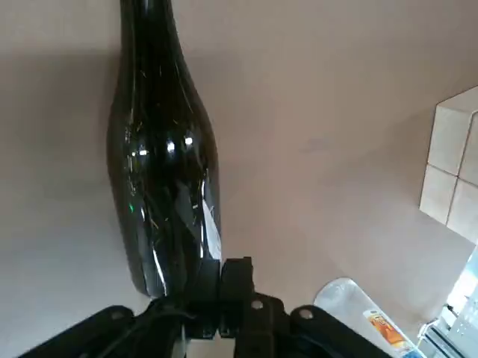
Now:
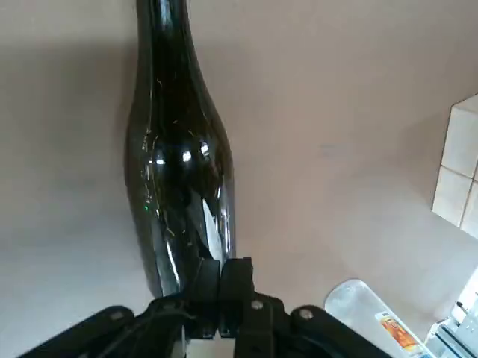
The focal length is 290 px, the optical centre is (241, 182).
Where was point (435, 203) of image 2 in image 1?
[422, 202]
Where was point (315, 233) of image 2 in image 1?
[304, 231]
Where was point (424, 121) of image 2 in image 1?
[410, 119]
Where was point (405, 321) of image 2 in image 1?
[394, 319]
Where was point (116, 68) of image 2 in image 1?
[100, 58]
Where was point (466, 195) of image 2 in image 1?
[452, 193]
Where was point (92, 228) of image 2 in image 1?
[76, 222]
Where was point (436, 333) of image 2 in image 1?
[426, 334]
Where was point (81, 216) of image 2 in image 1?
[64, 209]
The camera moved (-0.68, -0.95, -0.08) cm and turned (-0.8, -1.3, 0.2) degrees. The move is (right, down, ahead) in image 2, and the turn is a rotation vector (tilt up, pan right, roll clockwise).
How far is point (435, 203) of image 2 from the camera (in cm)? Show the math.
Same point in image 1: (422, 202)
Lens distortion: small
With the camera's turn undone = (422, 202) rotated by (0.8, 1.3, -0.2) degrees = (431, 198)
Disparity in y = 198 - 203 = -5 px, too small to triangulate
Depth by eye ~ 48.3 cm
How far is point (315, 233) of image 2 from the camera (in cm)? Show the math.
Same point in image 1: (304, 231)
Lens distortion: small
With the camera's turn undone = (304, 231) rotated by (0.8, 1.3, -0.2) degrees = (311, 227)
Disparity in y = 227 - 233 = -6 px, too small to triangulate
Depth by eye ~ 40.1 cm
